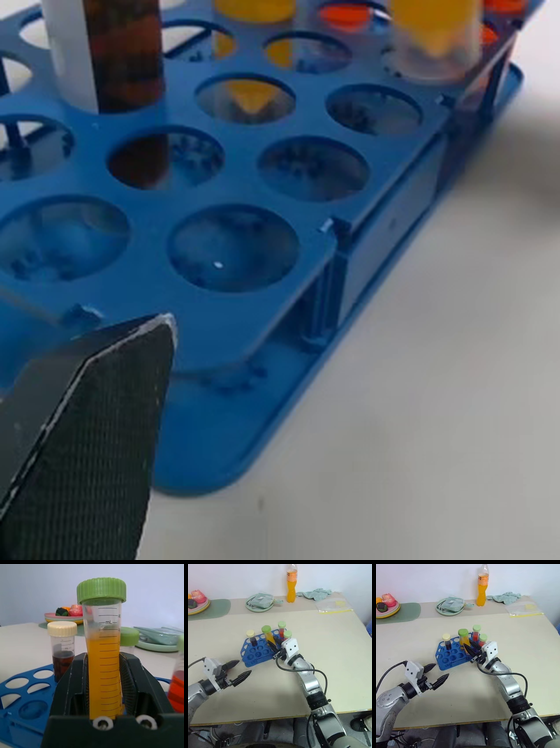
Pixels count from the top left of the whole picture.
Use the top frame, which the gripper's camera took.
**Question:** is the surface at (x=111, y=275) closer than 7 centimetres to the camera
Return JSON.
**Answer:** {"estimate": false}

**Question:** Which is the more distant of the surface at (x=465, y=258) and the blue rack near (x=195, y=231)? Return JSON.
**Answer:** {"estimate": "surface at (x=465, y=258)"}

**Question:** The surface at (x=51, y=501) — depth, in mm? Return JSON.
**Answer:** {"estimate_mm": 68}

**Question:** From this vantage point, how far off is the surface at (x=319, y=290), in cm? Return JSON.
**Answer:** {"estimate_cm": 17.3}

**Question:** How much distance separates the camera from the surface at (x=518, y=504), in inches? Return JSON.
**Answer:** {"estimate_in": 6.1}

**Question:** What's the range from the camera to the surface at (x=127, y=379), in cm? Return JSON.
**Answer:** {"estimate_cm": 8.7}

